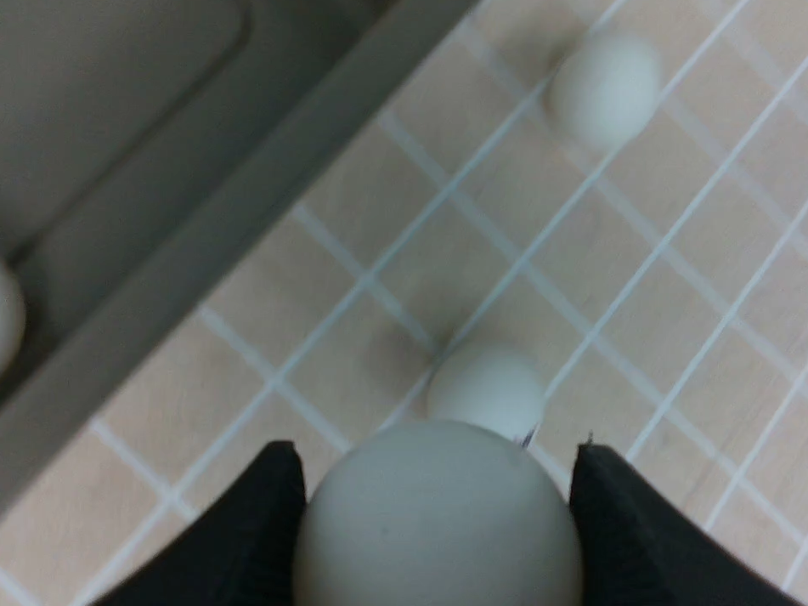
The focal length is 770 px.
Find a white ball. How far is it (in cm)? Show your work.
Pixel: (436, 521)
Edge pixels: (305, 513), (570, 513)
Size in pixels = 570 - 305 = 265 px
Physical size ≈ 3.5 cm
Distance from the camera = focal length × physical size / size in pixels = 770 × 3.5 / 265 = 10.2 cm
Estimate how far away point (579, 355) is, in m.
0.30
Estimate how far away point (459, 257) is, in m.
0.29
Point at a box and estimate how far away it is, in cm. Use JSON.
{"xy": [213, 250], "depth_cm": 17.9}
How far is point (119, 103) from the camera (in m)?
0.27
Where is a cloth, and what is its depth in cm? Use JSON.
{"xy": [724, 291], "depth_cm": 31.7}
